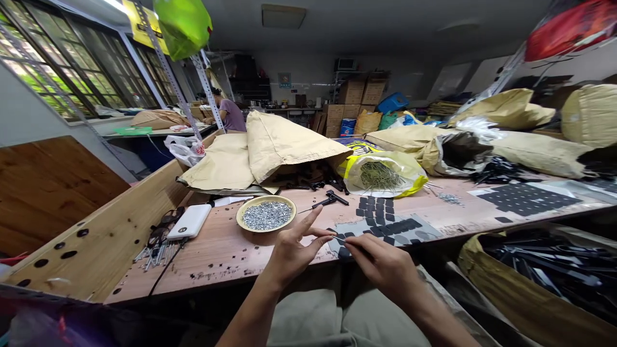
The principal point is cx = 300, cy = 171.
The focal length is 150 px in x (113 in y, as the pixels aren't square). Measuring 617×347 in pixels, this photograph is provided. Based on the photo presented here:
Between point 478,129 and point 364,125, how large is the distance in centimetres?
172.5

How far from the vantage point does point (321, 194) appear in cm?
61.9

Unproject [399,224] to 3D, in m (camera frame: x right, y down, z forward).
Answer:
(0.304, 0.218, 0.468)

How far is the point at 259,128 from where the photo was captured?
844 mm

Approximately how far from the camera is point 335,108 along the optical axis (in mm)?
2487

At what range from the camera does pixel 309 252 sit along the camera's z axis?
0.24 meters

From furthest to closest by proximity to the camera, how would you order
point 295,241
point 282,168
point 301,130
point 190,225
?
point 301,130 → point 282,168 → point 190,225 → point 295,241

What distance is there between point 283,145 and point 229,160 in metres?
0.29

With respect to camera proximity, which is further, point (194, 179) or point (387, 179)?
point (387, 179)

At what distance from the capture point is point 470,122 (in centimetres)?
93.8

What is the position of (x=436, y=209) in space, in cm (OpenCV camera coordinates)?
(48.1, 17.6, 53.9)

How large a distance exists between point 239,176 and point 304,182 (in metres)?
0.28

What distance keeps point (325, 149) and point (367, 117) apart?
7.512ft

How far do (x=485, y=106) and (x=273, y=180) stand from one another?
5.489ft

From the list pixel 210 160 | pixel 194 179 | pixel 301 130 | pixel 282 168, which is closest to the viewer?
pixel 194 179

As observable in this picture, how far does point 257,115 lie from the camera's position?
0.91 metres

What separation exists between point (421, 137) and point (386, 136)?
6.73 inches

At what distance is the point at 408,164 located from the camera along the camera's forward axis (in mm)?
631

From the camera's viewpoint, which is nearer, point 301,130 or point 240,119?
point 301,130

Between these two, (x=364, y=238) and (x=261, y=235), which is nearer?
(x=364, y=238)

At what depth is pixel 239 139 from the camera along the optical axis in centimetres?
88.6

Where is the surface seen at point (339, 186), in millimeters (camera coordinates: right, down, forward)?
(168, 84, 665)

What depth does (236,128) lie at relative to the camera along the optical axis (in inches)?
76.30
